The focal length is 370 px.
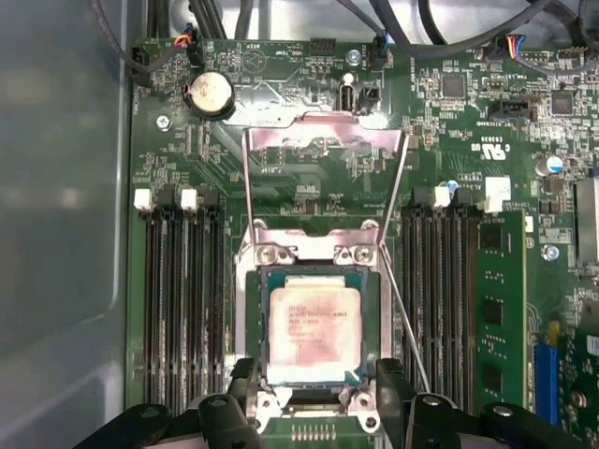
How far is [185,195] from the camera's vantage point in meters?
0.163

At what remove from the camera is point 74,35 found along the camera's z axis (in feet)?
0.442

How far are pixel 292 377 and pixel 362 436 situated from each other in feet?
0.153

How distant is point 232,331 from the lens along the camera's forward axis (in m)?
0.178

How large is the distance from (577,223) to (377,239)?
0.109 metres

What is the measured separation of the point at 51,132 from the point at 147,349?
0.342 feet

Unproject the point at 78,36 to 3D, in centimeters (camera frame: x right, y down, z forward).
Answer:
(-8.2, -7.2, 13.8)

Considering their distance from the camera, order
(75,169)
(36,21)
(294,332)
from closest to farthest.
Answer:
(36,21), (75,169), (294,332)

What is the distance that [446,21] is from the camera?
205mm

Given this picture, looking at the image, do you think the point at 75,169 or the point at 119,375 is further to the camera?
the point at 119,375

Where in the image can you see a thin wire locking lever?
[409,327]

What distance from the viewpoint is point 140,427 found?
0.313 ft

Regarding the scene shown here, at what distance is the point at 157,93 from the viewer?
18.3 cm

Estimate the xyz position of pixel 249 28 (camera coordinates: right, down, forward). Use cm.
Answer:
(-2.6, -11.0, 20.2)

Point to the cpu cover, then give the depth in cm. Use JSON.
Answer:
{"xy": [323, 131], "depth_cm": 13.4}

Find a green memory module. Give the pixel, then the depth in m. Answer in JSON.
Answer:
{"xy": [501, 310], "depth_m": 0.161}

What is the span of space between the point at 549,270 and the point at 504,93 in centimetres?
9.4

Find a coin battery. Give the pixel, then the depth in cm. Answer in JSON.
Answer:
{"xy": [211, 94], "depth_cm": 17.8}

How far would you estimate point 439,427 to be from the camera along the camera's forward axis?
0.094m

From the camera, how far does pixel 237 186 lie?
18.2cm

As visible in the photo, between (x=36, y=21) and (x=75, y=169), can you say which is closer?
(x=36, y=21)
